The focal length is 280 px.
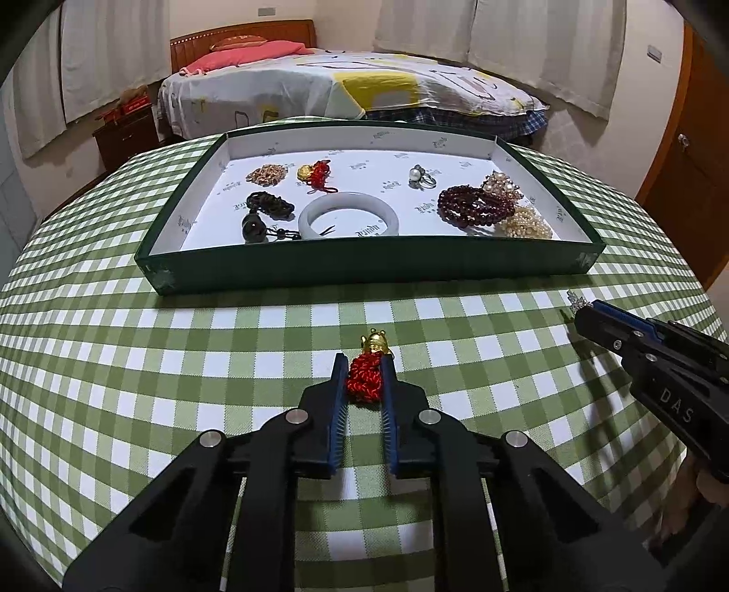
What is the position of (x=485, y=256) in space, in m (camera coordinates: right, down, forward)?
(0.071, -0.022, 0.155)

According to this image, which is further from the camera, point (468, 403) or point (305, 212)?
point (305, 212)

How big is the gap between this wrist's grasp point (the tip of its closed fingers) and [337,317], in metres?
0.032

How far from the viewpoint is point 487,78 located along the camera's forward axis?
996 millimetres

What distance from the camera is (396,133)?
0.282 metres

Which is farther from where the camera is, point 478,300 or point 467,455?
point 478,300

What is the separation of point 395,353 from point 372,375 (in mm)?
24

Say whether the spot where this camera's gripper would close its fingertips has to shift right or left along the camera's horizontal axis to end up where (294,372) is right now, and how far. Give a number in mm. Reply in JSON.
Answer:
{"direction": "left", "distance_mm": 33}

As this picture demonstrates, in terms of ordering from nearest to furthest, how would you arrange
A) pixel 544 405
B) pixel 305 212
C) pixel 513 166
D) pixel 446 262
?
pixel 544 405
pixel 446 262
pixel 305 212
pixel 513 166

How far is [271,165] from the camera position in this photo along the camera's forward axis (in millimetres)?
244

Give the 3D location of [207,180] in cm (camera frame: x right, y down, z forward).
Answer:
(-14.8, -10.6, 21.8)

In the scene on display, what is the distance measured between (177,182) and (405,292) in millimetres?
280

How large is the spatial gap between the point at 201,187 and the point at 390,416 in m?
0.239

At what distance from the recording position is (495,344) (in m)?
0.142

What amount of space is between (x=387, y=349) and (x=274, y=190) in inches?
6.88

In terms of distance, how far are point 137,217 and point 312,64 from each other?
645 mm

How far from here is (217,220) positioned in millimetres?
198

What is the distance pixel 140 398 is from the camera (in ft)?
0.347

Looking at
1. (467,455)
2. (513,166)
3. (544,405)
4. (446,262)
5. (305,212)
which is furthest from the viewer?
(513,166)

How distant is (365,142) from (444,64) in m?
1.709

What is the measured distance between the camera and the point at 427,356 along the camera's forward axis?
0.447ft

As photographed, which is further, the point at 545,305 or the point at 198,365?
the point at 545,305

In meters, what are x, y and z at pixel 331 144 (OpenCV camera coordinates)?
(-0.038, -0.168, 0.282)

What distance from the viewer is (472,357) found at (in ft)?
0.449

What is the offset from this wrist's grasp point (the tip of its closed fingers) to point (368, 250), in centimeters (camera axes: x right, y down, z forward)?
(0.2, -5.7, 1.0)

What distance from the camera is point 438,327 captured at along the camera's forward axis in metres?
0.148

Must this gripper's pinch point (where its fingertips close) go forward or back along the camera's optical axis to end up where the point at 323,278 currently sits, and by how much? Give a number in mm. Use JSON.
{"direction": "forward", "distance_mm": 24}
